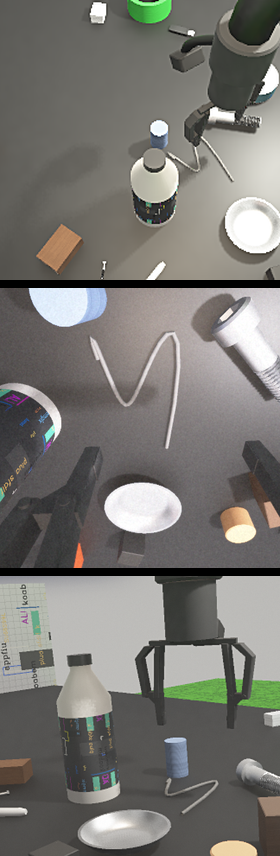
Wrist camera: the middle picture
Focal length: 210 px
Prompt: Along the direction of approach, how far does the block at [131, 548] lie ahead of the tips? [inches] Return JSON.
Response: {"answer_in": 2.3}

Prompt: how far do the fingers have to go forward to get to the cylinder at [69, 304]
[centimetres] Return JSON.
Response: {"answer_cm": 4.1}

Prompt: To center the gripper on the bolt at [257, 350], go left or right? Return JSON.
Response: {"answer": "right"}

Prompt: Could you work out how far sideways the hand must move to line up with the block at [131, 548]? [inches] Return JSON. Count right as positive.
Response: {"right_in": -1.6}

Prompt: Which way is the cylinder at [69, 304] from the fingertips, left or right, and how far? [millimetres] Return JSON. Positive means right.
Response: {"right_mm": -54}

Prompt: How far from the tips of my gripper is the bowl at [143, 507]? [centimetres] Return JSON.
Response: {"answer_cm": 17.6}

